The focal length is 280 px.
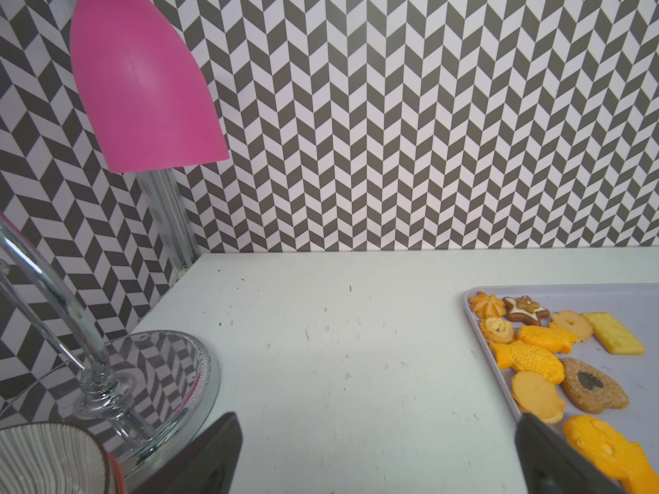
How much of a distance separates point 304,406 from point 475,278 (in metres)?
0.292

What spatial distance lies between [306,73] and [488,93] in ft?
0.867

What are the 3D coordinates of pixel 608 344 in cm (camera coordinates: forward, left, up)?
(25.7, -29.9, -9.7)

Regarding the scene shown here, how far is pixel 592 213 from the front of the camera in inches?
17.85

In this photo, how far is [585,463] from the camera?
0.061 metres

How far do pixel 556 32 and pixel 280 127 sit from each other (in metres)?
0.400

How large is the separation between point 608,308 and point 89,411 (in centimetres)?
54.6

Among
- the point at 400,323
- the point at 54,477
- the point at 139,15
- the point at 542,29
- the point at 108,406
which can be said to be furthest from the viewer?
the point at 542,29

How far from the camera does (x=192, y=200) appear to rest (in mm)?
498

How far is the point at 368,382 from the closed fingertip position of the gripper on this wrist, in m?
0.184

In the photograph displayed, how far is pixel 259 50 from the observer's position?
0.397 metres

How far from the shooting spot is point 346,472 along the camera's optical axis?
0.198m

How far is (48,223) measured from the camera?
1.094 ft

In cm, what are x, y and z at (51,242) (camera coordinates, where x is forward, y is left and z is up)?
(33.4, 29.3, 0.3)

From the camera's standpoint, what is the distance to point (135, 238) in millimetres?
436

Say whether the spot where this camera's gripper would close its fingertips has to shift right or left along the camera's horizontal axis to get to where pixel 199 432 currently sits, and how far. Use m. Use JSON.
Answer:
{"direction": "left", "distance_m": 0.118}

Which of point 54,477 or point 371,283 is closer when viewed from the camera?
point 54,477

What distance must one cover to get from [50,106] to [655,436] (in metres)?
0.646

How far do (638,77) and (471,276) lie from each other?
36.7 centimetres

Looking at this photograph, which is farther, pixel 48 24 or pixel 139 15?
pixel 48 24

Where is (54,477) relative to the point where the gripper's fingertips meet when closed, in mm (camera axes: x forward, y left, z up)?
(65, 154, -57)

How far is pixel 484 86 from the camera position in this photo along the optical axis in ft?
1.278

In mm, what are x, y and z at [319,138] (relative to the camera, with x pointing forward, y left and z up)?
(439, 11, 155)

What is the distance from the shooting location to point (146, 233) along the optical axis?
1.496 ft

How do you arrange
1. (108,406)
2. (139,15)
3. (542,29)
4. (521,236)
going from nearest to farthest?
(139,15), (108,406), (542,29), (521,236)

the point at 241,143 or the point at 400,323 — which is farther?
the point at 241,143

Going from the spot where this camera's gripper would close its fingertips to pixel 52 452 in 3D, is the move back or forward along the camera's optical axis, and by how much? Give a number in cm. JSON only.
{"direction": "forward", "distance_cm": 6.8}
